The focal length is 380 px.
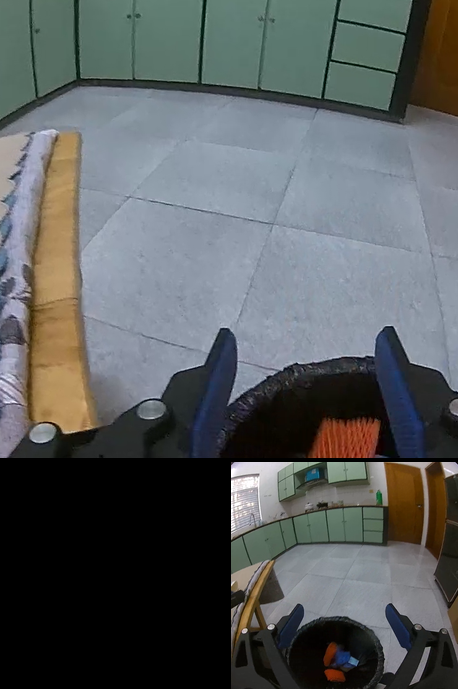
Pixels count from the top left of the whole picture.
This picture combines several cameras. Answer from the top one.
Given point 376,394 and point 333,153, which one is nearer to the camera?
point 376,394

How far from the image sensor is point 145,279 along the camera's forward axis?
93.3 cm

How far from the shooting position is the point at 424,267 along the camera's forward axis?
961mm

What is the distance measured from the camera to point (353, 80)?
1.833 meters

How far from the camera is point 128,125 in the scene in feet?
5.676

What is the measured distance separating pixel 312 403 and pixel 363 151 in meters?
1.388

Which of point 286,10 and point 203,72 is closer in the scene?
point 286,10

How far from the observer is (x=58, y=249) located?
264 mm

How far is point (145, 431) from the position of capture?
0.240ft

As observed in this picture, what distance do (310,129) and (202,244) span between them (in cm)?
97.6

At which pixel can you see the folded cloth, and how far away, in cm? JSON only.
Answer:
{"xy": [12, 287], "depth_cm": 21.0}

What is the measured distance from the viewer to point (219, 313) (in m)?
0.846

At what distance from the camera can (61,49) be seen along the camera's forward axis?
6.786 feet

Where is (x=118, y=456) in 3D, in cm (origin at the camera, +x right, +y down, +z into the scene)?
(-2.5, 4.6, 6.6)

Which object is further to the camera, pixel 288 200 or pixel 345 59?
pixel 345 59

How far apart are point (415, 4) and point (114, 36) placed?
1745 mm

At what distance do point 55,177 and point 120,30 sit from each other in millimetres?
2142

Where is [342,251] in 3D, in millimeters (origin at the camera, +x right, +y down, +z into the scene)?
(313, 63, 1015)
